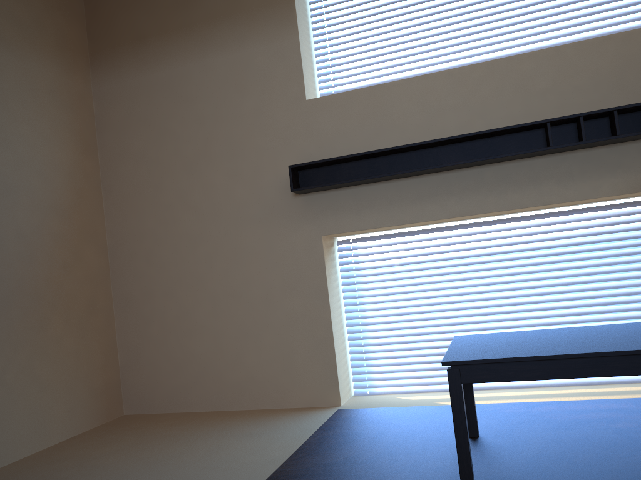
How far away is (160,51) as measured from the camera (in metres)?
5.02

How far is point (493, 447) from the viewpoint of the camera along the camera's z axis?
313 centimetres

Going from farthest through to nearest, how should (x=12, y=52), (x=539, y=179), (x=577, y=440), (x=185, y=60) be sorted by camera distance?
(x=185, y=60) > (x=12, y=52) > (x=539, y=179) > (x=577, y=440)

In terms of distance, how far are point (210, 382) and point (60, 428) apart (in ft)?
4.00

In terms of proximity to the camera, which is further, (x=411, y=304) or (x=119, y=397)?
(x=119, y=397)

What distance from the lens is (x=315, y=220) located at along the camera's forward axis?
4.58 metres

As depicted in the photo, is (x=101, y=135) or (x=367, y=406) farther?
(x=101, y=135)

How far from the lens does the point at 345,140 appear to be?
450 centimetres

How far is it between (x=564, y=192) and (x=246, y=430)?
9.52ft

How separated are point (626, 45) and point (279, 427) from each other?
12.1 feet

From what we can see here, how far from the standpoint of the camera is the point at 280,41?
467 cm

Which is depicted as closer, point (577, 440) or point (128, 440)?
point (577, 440)

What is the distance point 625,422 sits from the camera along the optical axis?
10.8ft

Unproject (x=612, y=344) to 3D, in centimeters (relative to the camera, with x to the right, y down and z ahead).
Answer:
(134, 41, 255)

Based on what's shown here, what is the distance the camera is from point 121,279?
5.14m

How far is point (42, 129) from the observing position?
4.59 meters

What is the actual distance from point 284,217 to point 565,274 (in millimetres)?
2288

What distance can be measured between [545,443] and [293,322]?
2185 millimetres

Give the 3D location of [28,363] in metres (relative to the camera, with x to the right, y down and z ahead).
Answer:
(-2.20, 0.82, 4.17)

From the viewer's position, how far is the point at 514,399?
4.11 meters

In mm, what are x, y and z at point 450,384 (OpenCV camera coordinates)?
(615, 616, 2625)

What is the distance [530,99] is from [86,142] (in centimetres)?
382

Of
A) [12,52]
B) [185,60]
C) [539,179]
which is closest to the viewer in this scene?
[539,179]
